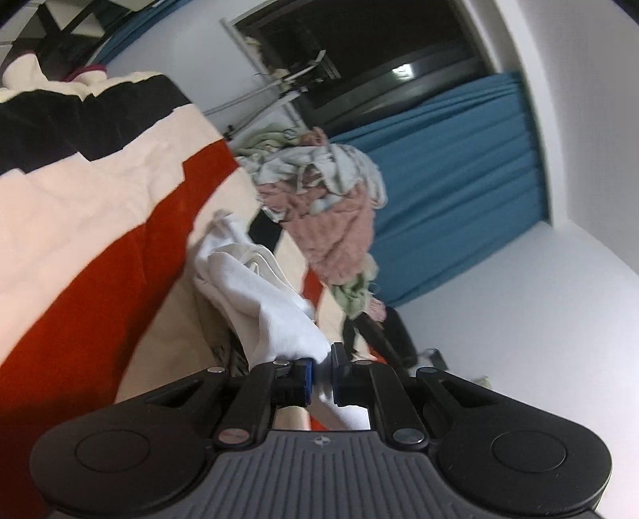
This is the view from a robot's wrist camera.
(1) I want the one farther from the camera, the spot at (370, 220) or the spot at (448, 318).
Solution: Of the pair the spot at (370, 220) and the spot at (448, 318), the one farther out is the spot at (448, 318).
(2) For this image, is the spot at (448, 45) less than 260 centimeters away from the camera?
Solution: Yes
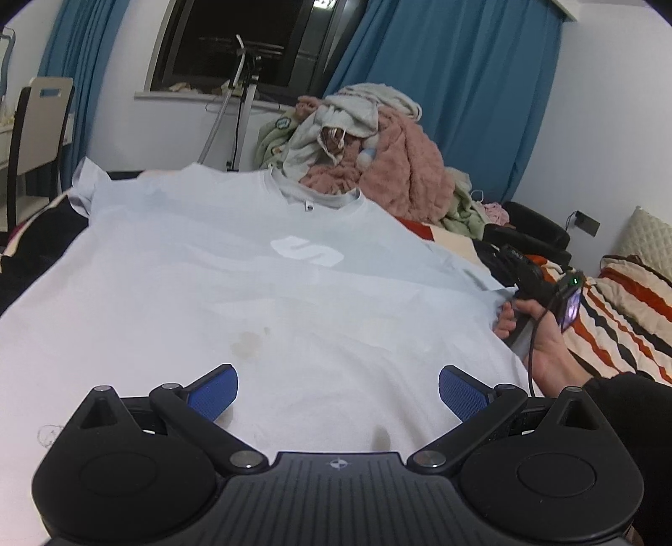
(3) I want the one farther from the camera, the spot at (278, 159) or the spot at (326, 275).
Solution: Of the pair the spot at (278, 159) and the spot at (326, 275), the one farther out is the spot at (278, 159).
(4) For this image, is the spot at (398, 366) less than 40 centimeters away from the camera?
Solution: Yes
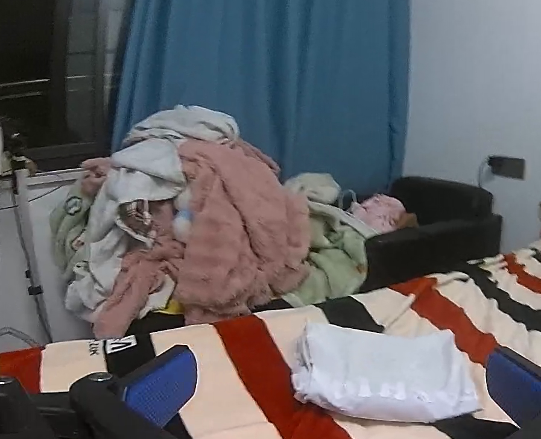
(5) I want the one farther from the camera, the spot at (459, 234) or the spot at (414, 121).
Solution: Of the pair the spot at (459, 234) and the spot at (414, 121), the one farther out is the spot at (414, 121).
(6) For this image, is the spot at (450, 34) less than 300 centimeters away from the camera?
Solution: Yes
